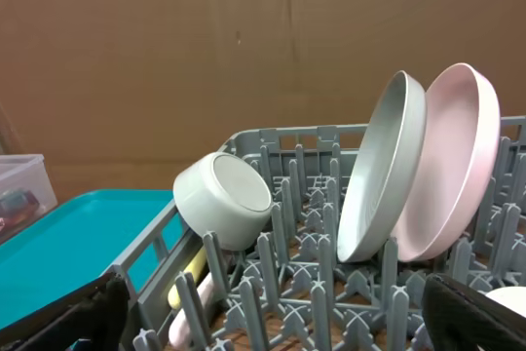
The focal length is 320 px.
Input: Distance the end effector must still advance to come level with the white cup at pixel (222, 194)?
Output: roughly 20.6 cm
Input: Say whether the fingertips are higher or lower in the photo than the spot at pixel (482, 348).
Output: higher
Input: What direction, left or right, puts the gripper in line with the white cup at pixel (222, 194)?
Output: left
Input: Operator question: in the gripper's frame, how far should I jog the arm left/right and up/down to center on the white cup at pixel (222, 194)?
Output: left 5.3 cm, down 7.8 cm
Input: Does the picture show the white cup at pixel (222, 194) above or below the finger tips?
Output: above
